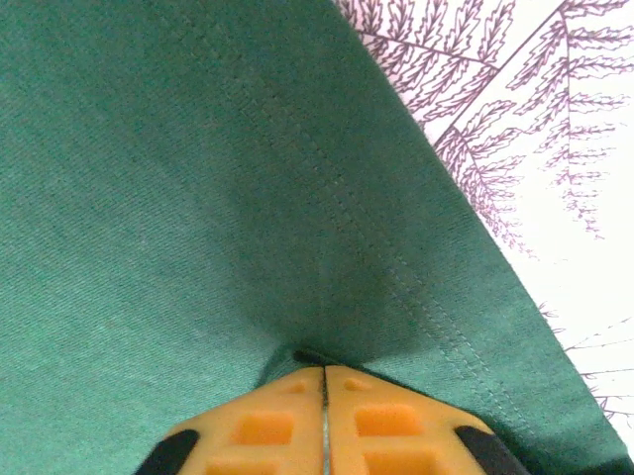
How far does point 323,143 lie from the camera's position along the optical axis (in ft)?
0.236

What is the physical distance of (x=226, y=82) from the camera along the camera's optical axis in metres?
0.068

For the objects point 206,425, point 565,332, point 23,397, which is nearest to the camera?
point 206,425

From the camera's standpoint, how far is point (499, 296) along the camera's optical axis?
8.4 cm

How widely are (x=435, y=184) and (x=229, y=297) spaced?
0.169 feet

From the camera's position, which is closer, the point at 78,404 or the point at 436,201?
the point at 436,201

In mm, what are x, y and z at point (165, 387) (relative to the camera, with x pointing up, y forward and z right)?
(-41, 104, -42)

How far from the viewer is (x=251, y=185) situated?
0.076 metres

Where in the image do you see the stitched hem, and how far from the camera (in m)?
(396, 268), 0.082 m

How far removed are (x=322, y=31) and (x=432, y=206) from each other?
0.038m

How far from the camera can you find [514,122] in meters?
0.069

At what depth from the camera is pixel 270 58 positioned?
66mm

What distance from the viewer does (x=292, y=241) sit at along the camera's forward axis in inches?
3.21

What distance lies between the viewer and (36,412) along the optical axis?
11.3cm

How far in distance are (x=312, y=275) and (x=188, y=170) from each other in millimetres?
34

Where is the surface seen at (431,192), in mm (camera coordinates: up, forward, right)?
(9, 75, 22)

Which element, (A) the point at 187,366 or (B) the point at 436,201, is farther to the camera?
(A) the point at 187,366

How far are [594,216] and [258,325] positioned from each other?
7.6cm
